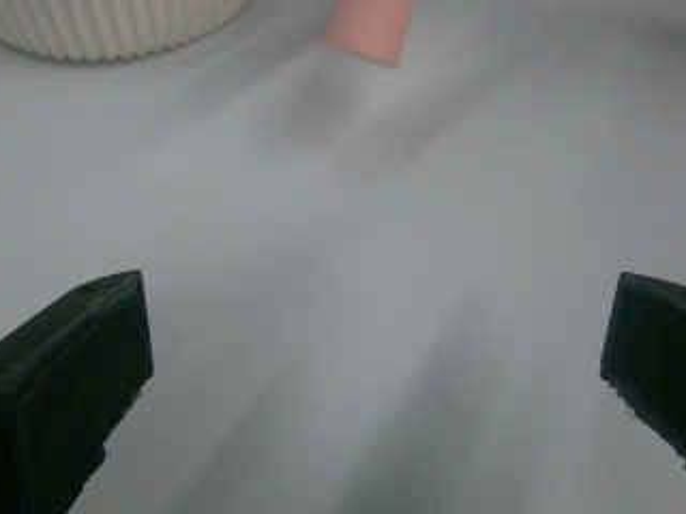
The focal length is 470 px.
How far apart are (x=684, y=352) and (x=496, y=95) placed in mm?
191

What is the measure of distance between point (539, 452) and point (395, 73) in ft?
0.608

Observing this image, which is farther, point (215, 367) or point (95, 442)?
point (215, 367)

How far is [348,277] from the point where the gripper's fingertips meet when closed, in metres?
0.046

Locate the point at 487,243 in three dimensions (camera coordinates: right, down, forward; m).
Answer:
(0.054, -0.005, 0.175)

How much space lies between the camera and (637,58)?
0.277 metres

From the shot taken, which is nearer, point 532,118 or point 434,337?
point 434,337

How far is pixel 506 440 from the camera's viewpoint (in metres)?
0.130

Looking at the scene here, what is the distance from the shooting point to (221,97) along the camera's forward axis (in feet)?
0.685

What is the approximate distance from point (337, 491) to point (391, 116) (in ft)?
0.525

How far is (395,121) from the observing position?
213 mm

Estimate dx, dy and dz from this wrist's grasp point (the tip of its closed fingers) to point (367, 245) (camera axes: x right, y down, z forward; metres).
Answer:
(0.001, -0.011, 0.054)

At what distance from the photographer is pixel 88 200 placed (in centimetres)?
16.4

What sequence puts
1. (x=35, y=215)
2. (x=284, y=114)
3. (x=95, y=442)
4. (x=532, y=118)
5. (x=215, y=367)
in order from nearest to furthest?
(x=95, y=442)
(x=215, y=367)
(x=35, y=215)
(x=284, y=114)
(x=532, y=118)

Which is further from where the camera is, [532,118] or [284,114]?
[532,118]

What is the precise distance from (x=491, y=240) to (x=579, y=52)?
0.566 feet

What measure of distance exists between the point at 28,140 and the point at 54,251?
61 mm

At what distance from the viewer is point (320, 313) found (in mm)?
148

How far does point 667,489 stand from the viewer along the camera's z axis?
128 millimetres

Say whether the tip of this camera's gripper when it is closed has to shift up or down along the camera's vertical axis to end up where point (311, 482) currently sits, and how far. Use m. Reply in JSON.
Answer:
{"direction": "down", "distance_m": 0.051}

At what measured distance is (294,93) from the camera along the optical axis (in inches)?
8.54

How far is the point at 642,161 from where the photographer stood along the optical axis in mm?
217

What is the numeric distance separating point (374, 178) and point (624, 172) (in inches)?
4.60

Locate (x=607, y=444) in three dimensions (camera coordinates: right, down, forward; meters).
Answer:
(0.076, 0.054, 0.133)

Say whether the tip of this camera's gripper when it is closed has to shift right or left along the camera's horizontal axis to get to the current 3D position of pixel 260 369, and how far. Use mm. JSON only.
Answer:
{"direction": "left", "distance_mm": 32}

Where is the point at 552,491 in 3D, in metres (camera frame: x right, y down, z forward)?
(0.055, 0.062, 0.124)

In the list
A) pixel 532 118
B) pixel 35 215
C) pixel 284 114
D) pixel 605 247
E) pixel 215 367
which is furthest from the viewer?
pixel 532 118
